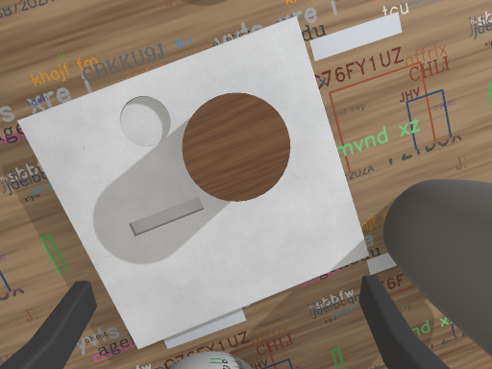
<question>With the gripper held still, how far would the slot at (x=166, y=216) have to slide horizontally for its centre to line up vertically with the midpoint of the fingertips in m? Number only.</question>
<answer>0.031</answer>
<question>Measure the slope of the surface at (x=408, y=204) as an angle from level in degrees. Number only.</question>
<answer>82</answer>
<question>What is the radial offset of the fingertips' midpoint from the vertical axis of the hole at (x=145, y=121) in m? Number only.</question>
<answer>0.071</answer>
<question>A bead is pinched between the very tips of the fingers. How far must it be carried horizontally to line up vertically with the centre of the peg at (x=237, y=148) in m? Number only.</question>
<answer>0.047</answer>
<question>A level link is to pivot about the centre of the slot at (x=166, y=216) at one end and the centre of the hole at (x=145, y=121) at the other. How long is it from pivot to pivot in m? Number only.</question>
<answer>0.056</answer>
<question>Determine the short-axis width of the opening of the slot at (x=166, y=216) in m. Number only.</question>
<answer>0.008</answer>
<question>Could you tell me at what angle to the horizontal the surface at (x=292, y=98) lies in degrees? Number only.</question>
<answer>0</answer>
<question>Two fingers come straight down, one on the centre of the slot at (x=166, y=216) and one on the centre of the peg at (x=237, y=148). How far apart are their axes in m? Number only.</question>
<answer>0.058</answer>
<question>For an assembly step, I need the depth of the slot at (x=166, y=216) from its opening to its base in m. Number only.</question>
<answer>0.004</answer>
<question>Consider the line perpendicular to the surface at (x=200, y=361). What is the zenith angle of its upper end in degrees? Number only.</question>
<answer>77</answer>
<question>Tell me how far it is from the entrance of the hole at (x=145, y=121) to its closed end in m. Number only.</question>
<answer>0.004</answer>
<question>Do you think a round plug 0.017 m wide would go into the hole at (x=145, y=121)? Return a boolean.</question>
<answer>True</answer>
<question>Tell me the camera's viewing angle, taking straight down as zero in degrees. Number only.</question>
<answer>13</answer>
